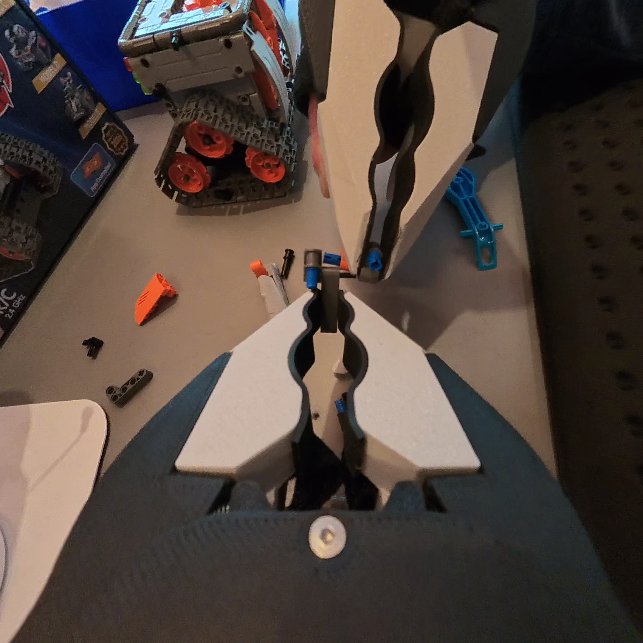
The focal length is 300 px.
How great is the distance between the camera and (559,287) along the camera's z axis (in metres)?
0.178

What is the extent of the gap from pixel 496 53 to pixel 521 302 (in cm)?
13.6

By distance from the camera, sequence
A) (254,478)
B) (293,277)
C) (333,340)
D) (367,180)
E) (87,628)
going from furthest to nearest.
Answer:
(293,277) > (333,340) > (367,180) > (254,478) > (87,628)

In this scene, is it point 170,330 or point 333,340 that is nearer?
point 333,340

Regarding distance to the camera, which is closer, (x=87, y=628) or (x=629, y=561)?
(x=87, y=628)

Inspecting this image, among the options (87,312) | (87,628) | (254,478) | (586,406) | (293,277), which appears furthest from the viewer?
(87,312)

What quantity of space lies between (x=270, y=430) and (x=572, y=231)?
0.725ft

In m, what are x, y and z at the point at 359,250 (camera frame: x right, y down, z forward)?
(0.016, -0.029, 0.125)

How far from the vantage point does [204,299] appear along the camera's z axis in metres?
0.253

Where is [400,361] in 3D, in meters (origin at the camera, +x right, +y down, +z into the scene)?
(0.024, 0.012, 0.091)

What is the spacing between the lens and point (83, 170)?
1.054 ft

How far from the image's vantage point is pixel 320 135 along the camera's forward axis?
0.122m

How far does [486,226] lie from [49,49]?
41.0 cm

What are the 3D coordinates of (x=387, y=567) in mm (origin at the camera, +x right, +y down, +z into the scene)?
(10, 37, 45)

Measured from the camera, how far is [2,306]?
10.80 inches

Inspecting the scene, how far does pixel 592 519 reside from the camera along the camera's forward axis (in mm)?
132

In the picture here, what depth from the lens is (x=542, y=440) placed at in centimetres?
16.1

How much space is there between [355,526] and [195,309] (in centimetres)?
23.2

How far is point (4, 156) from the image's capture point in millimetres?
265

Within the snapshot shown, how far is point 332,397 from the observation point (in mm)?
196

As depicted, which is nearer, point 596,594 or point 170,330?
point 596,594

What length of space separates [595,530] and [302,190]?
0.298 m

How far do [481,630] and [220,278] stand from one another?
0.257m
